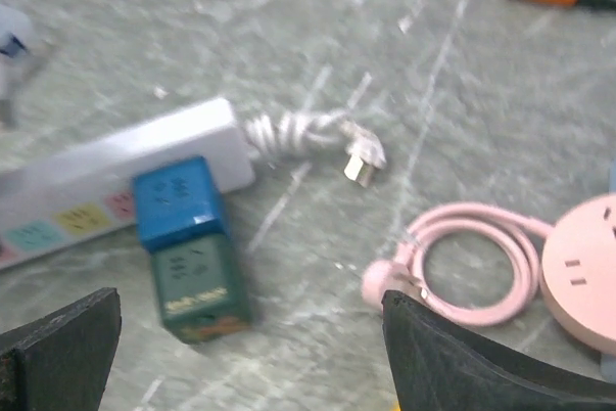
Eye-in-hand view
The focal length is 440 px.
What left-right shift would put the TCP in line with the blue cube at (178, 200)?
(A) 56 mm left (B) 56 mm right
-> A
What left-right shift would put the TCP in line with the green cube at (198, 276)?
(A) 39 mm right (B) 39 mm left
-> B
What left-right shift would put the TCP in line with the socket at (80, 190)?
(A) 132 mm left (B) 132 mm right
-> A
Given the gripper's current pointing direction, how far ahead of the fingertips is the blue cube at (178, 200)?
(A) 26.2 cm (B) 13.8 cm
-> B
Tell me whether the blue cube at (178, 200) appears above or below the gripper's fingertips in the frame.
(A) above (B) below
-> A
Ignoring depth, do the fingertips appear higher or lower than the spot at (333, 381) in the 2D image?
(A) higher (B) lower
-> A
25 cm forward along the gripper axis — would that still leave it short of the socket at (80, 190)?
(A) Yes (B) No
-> B
